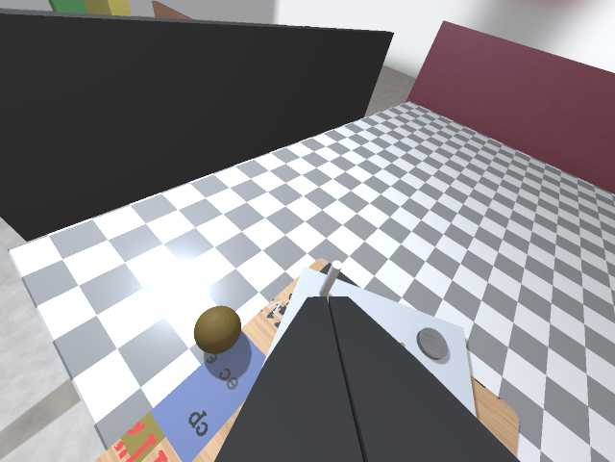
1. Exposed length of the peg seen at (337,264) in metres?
0.057 m
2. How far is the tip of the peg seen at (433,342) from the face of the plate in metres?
0.006 m
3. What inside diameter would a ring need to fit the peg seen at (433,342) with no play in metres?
0.030 m
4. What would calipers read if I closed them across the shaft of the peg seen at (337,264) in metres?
0.010 m
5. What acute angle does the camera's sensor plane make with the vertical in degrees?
47°
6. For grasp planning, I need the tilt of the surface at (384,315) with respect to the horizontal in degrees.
0°
